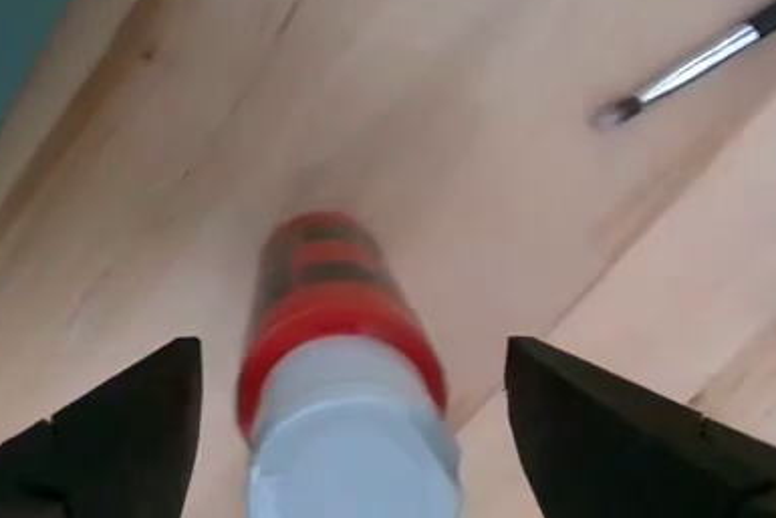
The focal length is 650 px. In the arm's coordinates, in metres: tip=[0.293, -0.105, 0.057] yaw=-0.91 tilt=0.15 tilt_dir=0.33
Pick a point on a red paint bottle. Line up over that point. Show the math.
Red paint bottle: pixel (339, 418)
Where the gripper would land: (358, 371)
Gap right in the image ≈ -0.006 m
Gap up in the image ≈ 0.006 m (as if seen from straight overhead; perspective puts the point's pixel below the landing spot)
Image right, in the arm's axes = (cos(yaw), sin(yaw)) = (cos(-0.91), sin(-0.91)) = (0.614, -0.790)
Image up, in the arm's axes = (-sin(yaw), cos(yaw)) = (0.790, 0.614)
Move = gap right × image right + gap up × image up = -0.006 × (0.614, -0.790) + 0.006 × (0.790, 0.614) = (0.001, 0.008) m
New position = tip + move = (0.293, -0.105) + (0.001, 0.008) = (0.294, -0.097) m
Length of the move = √(0.001² + 0.008²) = 0.008 m
Lined up already (within 0.02 m)? 0.008 < 0.02, so yes
